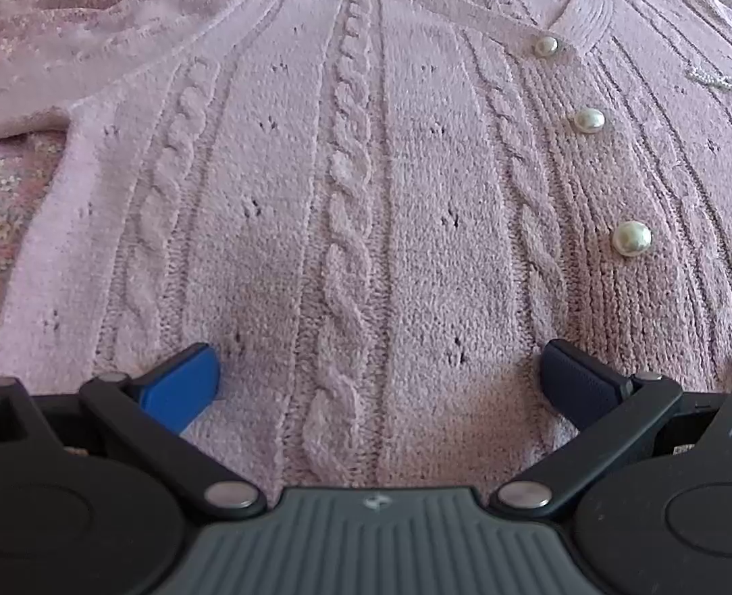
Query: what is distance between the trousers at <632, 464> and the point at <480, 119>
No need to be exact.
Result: Not in this picture.
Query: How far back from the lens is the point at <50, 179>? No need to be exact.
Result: 0.19 metres.
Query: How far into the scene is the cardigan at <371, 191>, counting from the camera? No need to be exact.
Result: 0.18 metres.
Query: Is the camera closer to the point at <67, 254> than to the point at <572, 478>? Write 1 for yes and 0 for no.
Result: 0
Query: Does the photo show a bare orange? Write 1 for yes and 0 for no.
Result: 0
